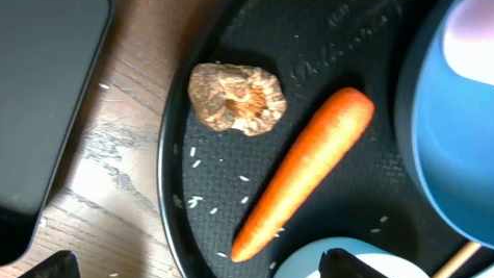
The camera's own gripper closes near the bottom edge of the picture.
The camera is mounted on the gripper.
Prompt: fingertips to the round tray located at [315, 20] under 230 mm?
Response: Yes.

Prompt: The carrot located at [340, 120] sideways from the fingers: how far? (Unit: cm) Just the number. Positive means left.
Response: -8.4

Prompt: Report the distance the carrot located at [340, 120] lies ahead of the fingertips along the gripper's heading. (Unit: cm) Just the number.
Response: 11.8

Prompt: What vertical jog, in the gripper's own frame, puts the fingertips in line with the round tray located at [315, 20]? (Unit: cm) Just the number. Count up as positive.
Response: 5.1

